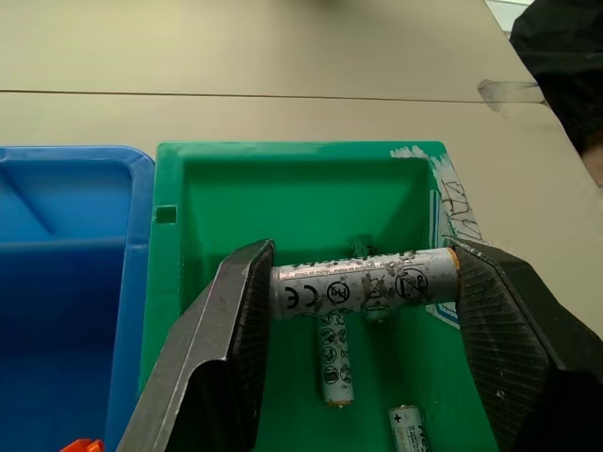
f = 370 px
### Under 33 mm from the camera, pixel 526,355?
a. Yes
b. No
b

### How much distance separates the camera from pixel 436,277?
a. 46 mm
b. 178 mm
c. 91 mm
c

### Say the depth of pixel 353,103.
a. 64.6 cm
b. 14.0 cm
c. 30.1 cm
c

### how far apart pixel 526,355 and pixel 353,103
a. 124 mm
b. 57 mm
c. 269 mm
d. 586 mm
c

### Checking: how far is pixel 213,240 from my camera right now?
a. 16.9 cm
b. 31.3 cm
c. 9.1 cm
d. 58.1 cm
a

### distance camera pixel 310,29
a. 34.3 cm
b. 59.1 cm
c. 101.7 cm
a

